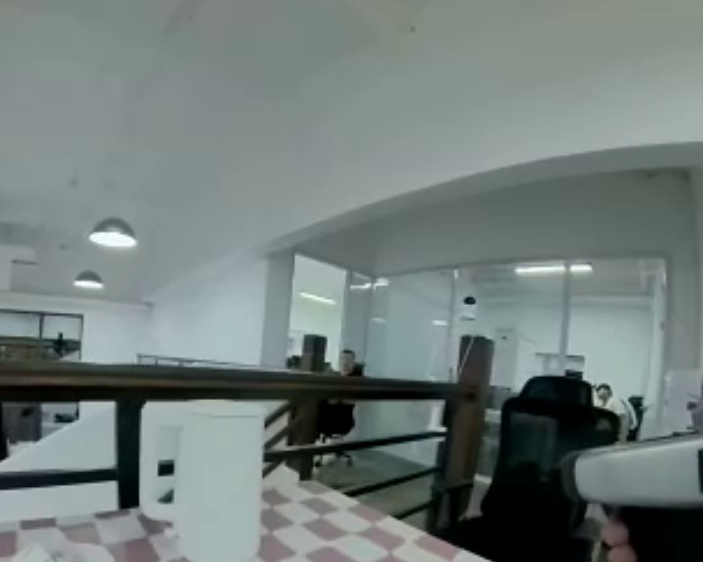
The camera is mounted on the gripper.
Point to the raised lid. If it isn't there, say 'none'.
none
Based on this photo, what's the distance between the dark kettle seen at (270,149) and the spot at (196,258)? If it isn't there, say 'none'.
none
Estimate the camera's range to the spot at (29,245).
The depth is 15 feet.
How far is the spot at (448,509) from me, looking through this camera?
The camera is 4 feet from the spot at (448,509).
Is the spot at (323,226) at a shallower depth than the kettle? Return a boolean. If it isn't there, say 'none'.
false
